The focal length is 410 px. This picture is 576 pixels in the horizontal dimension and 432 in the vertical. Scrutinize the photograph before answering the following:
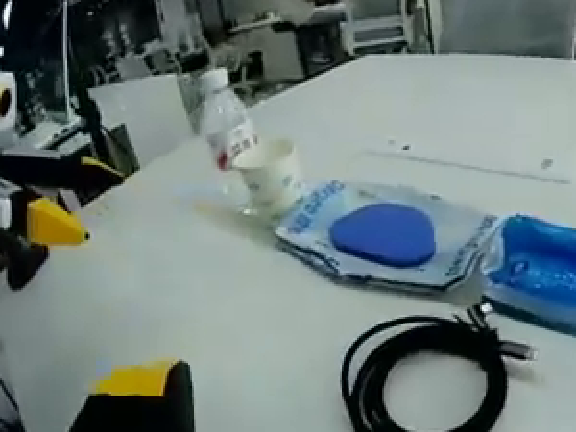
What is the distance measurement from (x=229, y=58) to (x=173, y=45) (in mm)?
1244

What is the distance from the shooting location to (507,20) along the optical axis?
92.3 centimetres

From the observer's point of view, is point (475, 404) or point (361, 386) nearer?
point (475, 404)

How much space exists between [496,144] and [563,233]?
270 mm

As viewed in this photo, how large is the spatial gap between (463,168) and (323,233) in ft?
0.658

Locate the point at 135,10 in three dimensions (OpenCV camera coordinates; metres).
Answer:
(-2.498, -2.865, 5.228)

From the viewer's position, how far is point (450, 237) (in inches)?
13.79

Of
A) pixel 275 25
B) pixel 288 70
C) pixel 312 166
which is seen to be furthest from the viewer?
pixel 288 70

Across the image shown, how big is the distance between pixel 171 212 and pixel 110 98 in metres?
2.006

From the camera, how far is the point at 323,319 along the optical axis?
334 millimetres

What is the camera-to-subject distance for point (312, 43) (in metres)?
3.697

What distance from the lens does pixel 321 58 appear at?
12.269 ft

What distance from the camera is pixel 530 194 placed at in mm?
381

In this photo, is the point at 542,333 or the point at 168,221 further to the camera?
the point at 168,221

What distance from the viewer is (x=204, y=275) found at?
1.441 feet

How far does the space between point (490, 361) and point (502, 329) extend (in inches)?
1.46

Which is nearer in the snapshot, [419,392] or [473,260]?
[419,392]

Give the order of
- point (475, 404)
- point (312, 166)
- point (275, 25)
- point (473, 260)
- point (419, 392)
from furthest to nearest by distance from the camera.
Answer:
point (275, 25), point (312, 166), point (473, 260), point (419, 392), point (475, 404)

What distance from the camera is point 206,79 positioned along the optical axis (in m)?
0.459

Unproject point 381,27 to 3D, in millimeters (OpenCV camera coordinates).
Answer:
(632, -1408, 2757)

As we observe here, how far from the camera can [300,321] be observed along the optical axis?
34.1cm

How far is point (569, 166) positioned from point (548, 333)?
0.266 metres

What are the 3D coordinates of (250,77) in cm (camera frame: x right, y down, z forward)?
(-52.3, -164.6, 478.3)
